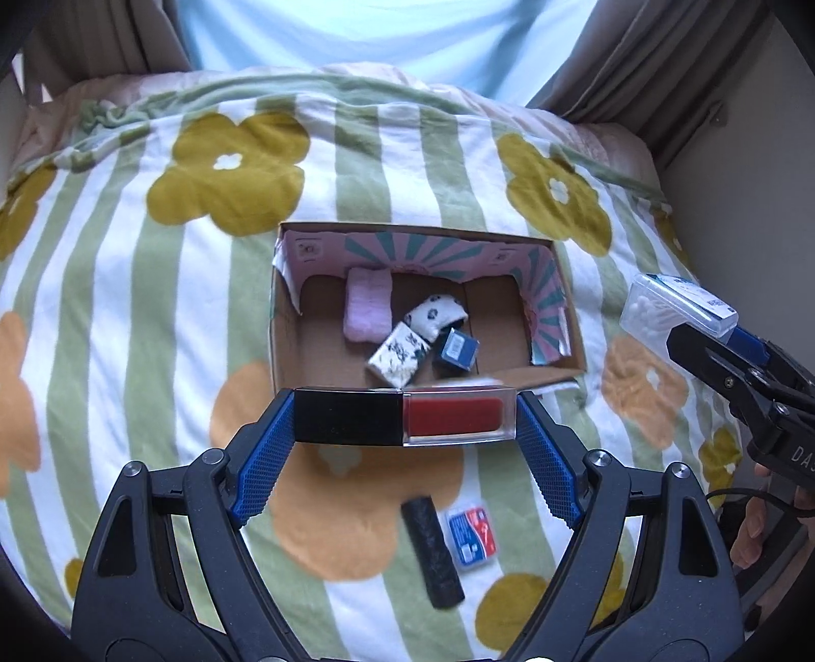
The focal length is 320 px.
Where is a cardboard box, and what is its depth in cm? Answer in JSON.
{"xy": [312, 352], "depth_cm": 33.3}
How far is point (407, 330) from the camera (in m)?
0.354
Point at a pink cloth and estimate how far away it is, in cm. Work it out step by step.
Pixel: (369, 323)
Opposite edges: (367, 341), (370, 270)
Size in pixels = √((370 - 367)² + (341 - 270)²) = 71 px
Physical size ≈ 7.8 cm
Depth = focal length × physical size / size in pixels = 320 × 7.8 / 71 = 35.2 cm
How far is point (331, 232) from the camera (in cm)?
29.1
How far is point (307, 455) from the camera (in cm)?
29.5
